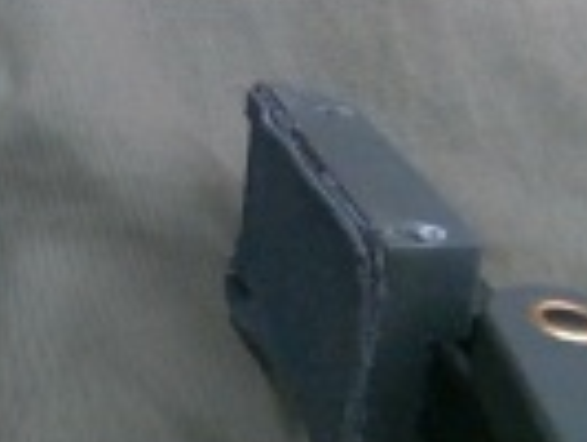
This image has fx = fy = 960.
Query: How far is point (x=15, y=152) from me, looking through this camera?
Result: 92 mm.
Query: Work out how far point (x=72, y=33) is from point (x=81, y=15).
Result: 3 mm.
Query: Point (x=72, y=33) is less than 76 mm from camera, true? True or false?
Result: False.
Query: Checking: how far is point (x=536, y=134) from point (x=112, y=196)?
Result: 42 mm.
Query: Please tell me the depth of point (x=94, y=333) as seen from the camera.
Result: 88 mm.
Query: Does point (x=536, y=134) lie beyond 50 mm of the camera? True or false?
Result: True.
Query: What distance is point (x=112, y=196) from the camera at?
Result: 93 mm.
